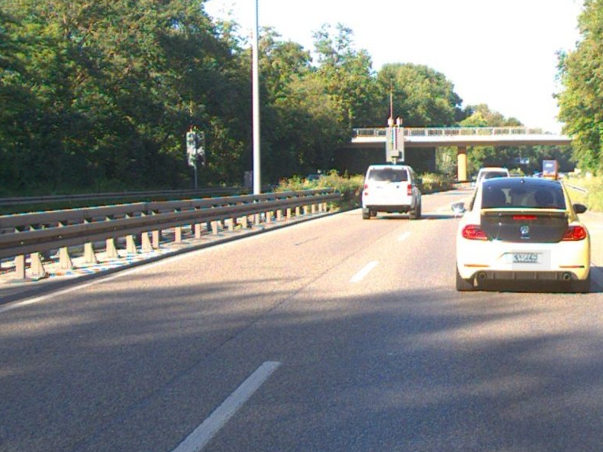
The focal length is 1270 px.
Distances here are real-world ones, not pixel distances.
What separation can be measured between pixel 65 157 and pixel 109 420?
67.2 m

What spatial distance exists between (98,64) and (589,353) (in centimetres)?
6505

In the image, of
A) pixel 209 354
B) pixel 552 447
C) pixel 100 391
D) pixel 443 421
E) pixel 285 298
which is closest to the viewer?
pixel 552 447

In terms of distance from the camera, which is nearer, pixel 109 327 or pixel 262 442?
pixel 262 442

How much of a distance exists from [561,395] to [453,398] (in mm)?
797

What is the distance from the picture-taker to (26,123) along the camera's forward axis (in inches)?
2700

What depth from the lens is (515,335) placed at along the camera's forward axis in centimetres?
1240

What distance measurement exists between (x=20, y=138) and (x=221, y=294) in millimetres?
53955

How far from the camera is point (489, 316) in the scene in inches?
553

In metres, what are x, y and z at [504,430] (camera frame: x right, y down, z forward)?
(1.23, 1.19, 7.75)

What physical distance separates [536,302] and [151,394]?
7.50m

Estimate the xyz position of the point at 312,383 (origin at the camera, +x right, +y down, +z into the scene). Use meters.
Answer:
(0.09, 1.12, 9.60)

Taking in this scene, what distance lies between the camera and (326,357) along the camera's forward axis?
1102cm

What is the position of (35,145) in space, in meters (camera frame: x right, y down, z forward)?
(-13.80, -4.06, 68.60)

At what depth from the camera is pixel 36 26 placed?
230ft

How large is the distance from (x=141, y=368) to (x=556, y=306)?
20.6 feet

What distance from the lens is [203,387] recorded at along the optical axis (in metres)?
9.53

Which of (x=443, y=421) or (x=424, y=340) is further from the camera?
(x=424, y=340)

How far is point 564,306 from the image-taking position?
592 inches

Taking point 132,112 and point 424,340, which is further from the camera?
point 132,112

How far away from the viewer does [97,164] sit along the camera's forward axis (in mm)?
78610

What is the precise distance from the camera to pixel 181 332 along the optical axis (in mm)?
12894

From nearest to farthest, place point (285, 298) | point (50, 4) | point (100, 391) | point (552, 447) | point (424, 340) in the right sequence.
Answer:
1. point (552, 447)
2. point (100, 391)
3. point (424, 340)
4. point (285, 298)
5. point (50, 4)
